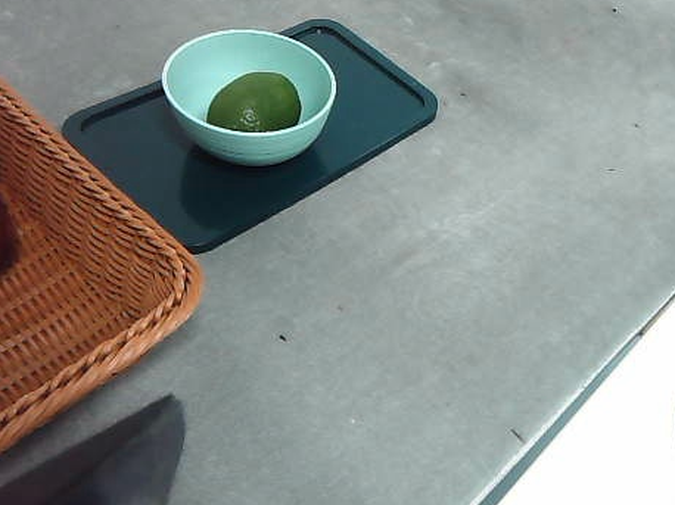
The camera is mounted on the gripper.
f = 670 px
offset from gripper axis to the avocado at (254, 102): left 5 inches, up 0 inches
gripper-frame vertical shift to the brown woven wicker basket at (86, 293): down 4 inches
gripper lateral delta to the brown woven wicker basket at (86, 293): left 8 inches
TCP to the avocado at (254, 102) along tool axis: 15 inches
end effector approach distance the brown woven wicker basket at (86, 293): 11 inches
